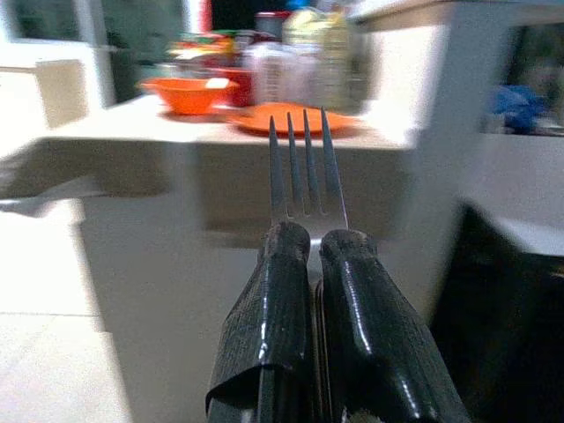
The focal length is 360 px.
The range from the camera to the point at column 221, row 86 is 27.8 inches.
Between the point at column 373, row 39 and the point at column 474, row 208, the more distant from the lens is the point at column 373, row 39.
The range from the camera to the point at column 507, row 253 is 19.2 inches.
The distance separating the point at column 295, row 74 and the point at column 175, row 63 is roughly 12.5 inches.
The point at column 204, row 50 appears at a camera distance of 34.3 inches.
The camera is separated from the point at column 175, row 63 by 35.0 inches.
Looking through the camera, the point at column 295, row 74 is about 31.3 inches away.
